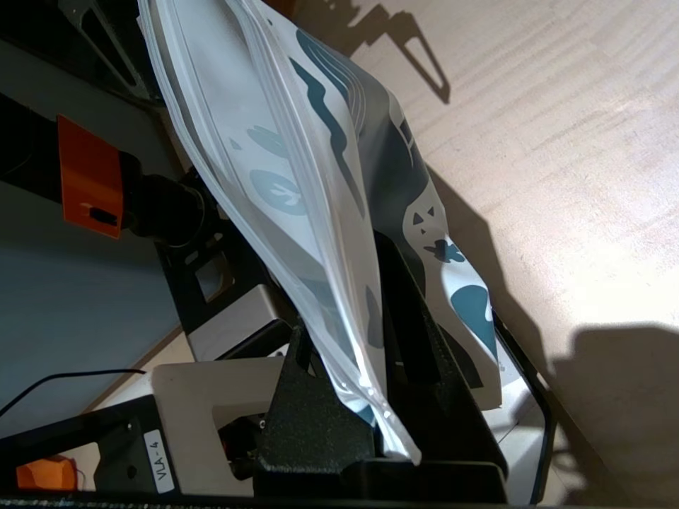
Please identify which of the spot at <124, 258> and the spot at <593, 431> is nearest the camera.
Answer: The spot at <593, 431> is closer.
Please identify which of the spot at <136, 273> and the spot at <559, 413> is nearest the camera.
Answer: The spot at <559, 413> is closer.
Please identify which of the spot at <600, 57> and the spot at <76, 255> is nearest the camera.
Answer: The spot at <600, 57> is closer.
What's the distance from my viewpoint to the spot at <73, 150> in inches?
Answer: About 20.2 in from the camera.
